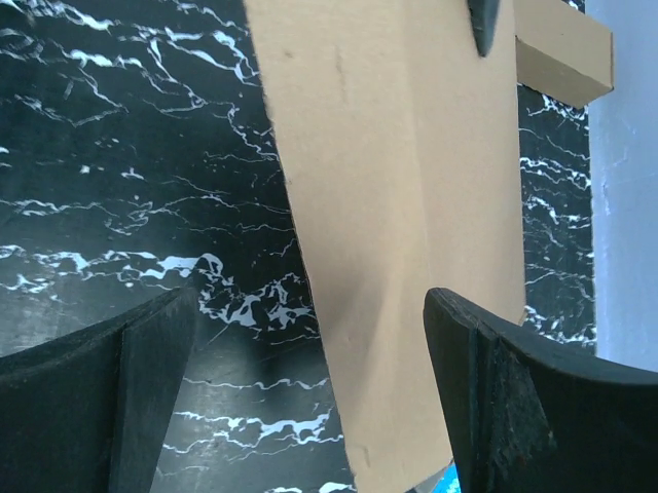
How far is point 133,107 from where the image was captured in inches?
13.48

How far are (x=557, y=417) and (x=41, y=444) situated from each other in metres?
0.088

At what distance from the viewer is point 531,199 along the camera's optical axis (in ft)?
1.688

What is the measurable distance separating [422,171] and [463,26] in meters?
0.089

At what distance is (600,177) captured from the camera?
22.55 inches

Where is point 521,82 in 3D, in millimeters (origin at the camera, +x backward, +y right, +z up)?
(-536, 257, 224)

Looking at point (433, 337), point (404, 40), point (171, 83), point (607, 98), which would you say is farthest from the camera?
point (607, 98)

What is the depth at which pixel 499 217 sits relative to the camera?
27.7 centimetres

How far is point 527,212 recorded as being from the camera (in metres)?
0.509

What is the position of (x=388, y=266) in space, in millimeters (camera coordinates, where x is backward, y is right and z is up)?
(-177, 25, -7)

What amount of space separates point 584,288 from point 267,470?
0.454 m

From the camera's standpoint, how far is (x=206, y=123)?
1.196 feet

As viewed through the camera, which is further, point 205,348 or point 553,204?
point 553,204

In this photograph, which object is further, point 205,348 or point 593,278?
point 593,278

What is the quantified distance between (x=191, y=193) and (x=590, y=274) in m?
0.514

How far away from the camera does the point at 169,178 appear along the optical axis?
0.345 metres

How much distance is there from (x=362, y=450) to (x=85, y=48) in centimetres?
37.2

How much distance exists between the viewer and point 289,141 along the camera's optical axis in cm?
14.5

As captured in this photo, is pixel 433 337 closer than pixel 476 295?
Yes

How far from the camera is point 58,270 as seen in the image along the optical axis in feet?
0.997

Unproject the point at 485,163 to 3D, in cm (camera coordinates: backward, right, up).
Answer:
(-25.1, 9.7, 5.4)

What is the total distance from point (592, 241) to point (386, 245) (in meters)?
0.506

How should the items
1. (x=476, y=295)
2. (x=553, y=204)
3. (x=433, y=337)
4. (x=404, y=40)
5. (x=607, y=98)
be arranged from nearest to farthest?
1. (x=433, y=337)
2. (x=404, y=40)
3. (x=476, y=295)
4. (x=553, y=204)
5. (x=607, y=98)
